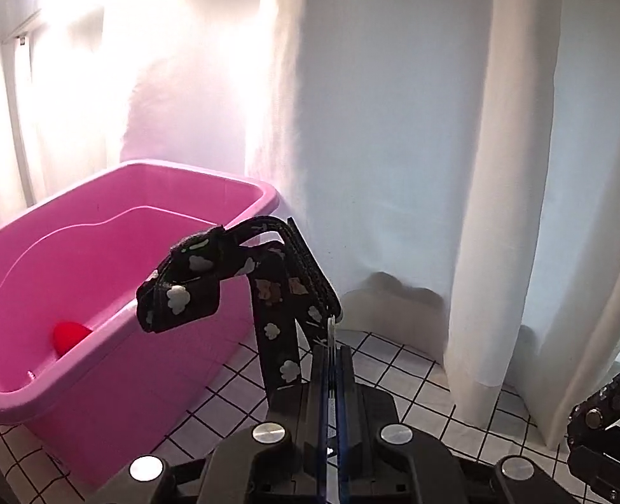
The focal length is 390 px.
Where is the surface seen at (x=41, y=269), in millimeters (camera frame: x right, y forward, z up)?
(-318, 381, -19)

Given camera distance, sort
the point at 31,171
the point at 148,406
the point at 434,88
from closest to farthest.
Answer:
the point at 148,406 < the point at 434,88 < the point at 31,171

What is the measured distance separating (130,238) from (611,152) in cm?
57.3

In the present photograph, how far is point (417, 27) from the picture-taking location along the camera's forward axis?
314 millimetres

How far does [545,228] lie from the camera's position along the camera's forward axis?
0.337 meters

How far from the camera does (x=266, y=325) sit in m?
0.146

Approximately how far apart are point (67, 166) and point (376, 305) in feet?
1.864

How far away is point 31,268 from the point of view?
367 mm

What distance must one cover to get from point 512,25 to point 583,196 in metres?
0.179

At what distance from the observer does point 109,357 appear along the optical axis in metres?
0.232

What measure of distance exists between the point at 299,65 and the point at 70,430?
0.340 meters

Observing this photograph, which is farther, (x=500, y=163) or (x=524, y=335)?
(x=524, y=335)

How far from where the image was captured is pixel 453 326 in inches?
15.19

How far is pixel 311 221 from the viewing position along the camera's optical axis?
15.80 inches

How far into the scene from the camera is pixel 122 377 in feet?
0.829

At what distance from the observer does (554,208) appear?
0.326 m

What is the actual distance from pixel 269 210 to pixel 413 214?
15.6 centimetres

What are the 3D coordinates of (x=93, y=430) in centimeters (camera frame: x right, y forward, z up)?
(-16.2, 23.5, -13.0)

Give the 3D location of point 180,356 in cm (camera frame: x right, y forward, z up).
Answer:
(-11.7, 32.9, -9.3)

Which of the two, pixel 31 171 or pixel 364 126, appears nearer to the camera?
pixel 364 126

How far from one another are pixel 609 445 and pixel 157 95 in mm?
539

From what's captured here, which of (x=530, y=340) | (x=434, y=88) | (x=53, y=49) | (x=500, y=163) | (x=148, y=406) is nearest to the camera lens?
(x=500, y=163)
